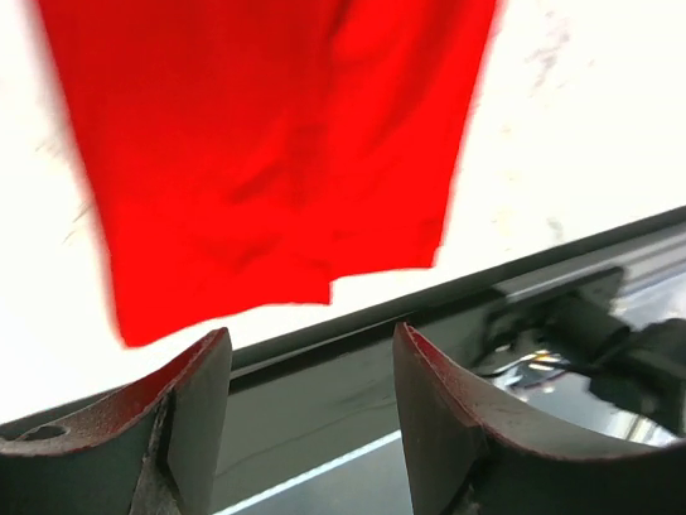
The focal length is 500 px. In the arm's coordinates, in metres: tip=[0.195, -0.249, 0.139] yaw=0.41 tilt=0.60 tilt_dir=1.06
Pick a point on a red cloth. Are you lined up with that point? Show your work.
Red cloth: at (270, 119)
Going straight down, the gripper lands at: (187, 202)
Error right in the picture ≈ 0.047 m
Error up in the picture ≈ 0.035 m
Picture right, in the arm's axes = (cos(yaw), sin(yaw)) = (cos(0.41), sin(0.41)) = (0.917, 0.399)
Picture up, in the arm's axes = (-sin(yaw), cos(yaw)) = (-0.399, 0.917)
Move = error right · picture right + error up · picture up = 0.047 · (0.917, 0.399) + 0.035 · (-0.399, 0.917) = (0.029, 0.051) m
Target = tip + move = (0.195, -0.249) + (0.029, 0.051) = (0.224, -0.198) m
Distance to move = √(0.029² + 0.051²) = 0.059 m
Lined up (within 0.02 m)? 0.059 ≥ 0.02, so no
